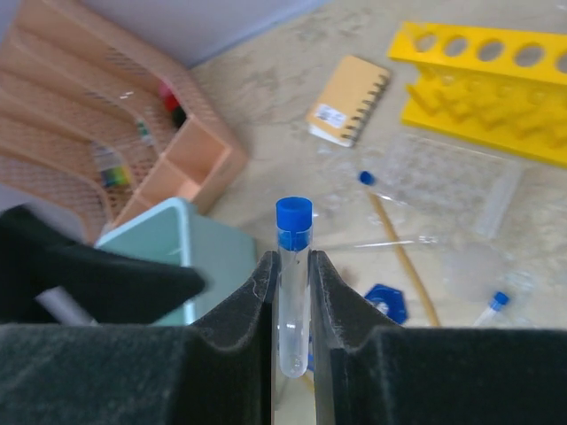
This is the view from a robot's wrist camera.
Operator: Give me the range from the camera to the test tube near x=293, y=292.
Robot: About 143 mm
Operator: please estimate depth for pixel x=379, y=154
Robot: About 472 mm
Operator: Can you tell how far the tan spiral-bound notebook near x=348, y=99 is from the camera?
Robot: About 502 mm
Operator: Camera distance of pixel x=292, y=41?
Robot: About 611 mm
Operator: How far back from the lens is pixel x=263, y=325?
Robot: About 79 mm
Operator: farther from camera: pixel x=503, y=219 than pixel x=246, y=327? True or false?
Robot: True
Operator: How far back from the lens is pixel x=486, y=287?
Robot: About 367 mm
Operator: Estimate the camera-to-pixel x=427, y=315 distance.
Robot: About 396 mm
